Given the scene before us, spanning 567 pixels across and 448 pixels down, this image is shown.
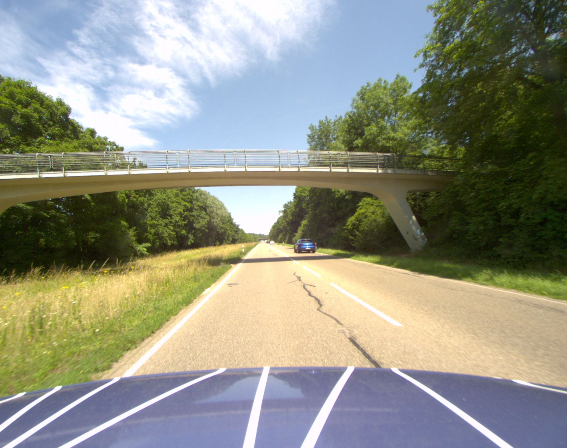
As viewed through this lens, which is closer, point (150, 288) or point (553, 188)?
point (150, 288)

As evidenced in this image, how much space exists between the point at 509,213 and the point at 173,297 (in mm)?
13936

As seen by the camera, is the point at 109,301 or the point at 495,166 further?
the point at 495,166

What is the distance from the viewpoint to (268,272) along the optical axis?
12.7m

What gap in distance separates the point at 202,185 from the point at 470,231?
1606cm

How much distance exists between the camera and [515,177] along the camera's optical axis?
38.1 feet

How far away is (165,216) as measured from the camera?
131ft

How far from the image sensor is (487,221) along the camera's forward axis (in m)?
12.3

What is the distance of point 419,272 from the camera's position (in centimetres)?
1098

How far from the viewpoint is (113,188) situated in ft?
48.1

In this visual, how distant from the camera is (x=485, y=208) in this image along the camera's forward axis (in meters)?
12.5

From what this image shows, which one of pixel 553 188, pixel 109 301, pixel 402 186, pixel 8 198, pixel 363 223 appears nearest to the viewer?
pixel 109 301

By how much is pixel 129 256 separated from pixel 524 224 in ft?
120

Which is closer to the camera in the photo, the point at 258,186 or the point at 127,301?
the point at 127,301

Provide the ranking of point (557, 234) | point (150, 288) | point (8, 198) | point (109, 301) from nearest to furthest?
point (109, 301) → point (150, 288) → point (557, 234) → point (8, 198)

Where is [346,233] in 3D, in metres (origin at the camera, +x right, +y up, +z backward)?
(6.73, -1.10, -27.85)

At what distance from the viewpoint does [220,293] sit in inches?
306

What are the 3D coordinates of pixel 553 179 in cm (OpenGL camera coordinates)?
(928, 149, -947)

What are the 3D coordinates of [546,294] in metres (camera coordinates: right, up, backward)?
(6.32, -1.72, -6.38)

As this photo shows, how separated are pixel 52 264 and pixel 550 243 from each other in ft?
99.7

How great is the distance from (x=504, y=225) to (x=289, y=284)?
9.98 metres

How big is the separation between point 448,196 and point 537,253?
5.09m

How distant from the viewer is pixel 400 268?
12609 millimetres
